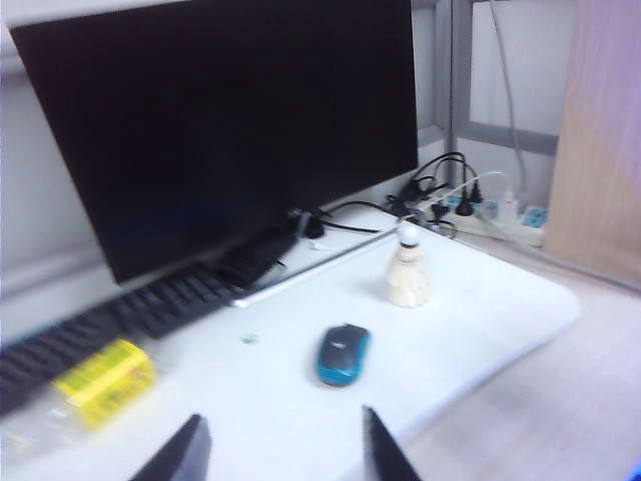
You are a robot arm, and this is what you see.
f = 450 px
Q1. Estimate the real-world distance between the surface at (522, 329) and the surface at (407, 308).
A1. It comes to 14.6 centimetres.

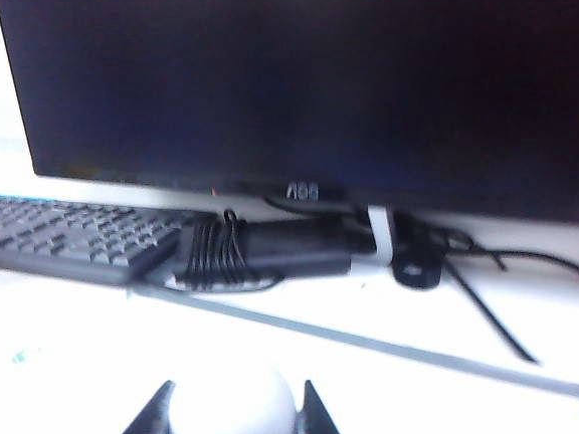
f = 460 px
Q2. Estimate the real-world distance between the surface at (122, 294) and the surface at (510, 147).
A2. It comes to 30.2 centimetres.

